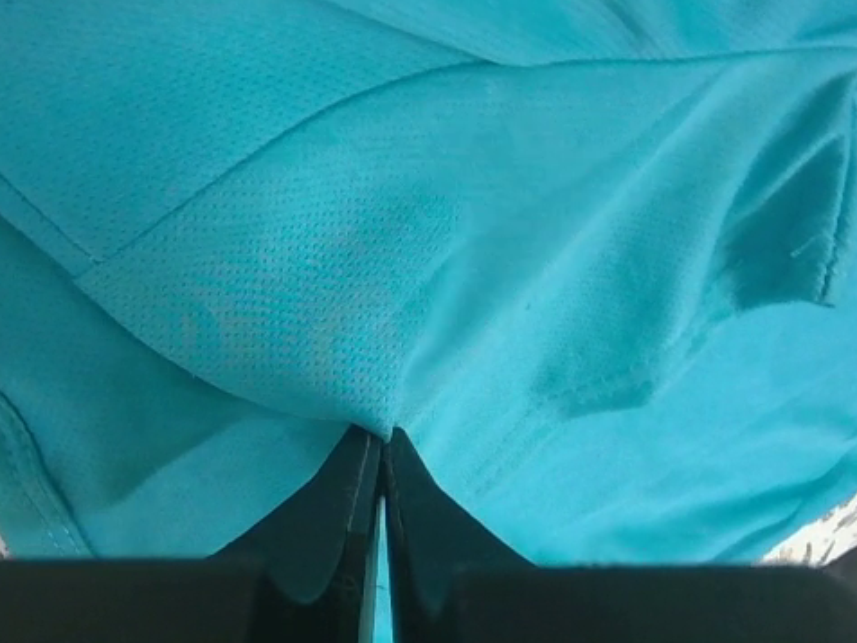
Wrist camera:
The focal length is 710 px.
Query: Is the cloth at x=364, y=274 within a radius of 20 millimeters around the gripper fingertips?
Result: No
